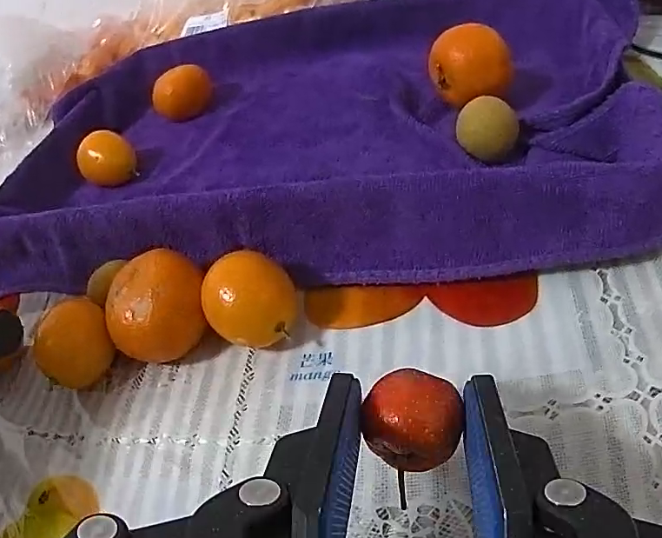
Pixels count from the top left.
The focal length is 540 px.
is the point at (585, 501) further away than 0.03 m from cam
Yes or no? Yes
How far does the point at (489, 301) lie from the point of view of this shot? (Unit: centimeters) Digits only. 17.2
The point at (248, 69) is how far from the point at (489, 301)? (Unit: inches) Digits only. 10.3
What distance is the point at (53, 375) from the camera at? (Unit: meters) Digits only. 0.182
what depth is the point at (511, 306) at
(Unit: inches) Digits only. 6.6
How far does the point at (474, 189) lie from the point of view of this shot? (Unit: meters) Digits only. 0.160
